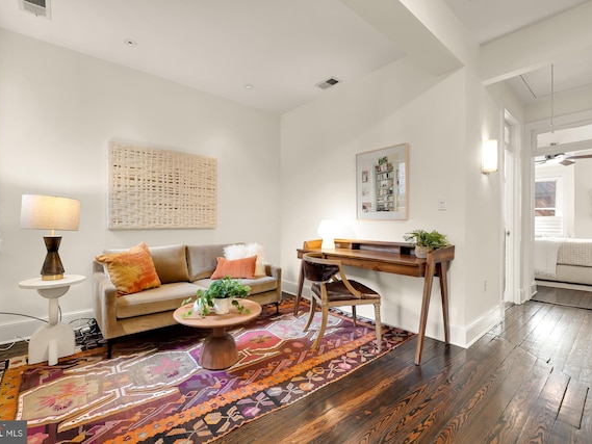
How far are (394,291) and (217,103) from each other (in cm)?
324

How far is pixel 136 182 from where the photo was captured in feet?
10.8

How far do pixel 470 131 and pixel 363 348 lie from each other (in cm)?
214

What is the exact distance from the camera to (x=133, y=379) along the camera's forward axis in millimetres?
2048

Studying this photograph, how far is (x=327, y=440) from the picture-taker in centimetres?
150

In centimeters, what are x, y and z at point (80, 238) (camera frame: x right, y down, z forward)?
(-219, 17, 299)

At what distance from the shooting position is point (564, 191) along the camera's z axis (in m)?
7.11

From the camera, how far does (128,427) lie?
156 cm

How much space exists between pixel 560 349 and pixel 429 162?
76.2 inches

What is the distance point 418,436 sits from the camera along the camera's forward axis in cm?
154

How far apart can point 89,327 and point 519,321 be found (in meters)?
4.48

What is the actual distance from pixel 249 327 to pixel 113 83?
2.97 metres

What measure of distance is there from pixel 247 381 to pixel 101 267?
1999 millimetres

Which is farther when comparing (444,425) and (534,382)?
(534,382)

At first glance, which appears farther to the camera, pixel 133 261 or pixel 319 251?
pixel 319 251

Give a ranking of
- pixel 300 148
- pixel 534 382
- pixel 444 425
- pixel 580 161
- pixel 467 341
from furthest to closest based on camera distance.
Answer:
pixel 580 161
pixel 300 148
pixel 467 341
pixel 534 382
pixel 444 425

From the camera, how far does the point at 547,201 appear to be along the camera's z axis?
742 centimetres

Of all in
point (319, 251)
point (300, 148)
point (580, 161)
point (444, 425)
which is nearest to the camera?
point (444, 425)

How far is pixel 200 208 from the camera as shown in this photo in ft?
12.5

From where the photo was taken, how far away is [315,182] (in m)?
4.13

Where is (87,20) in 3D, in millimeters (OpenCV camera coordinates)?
(-1777, -1720, 2506)

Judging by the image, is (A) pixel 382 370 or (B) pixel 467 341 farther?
(B) pixel 467 341

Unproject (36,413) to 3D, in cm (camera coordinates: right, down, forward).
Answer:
(-147, 108, 165)
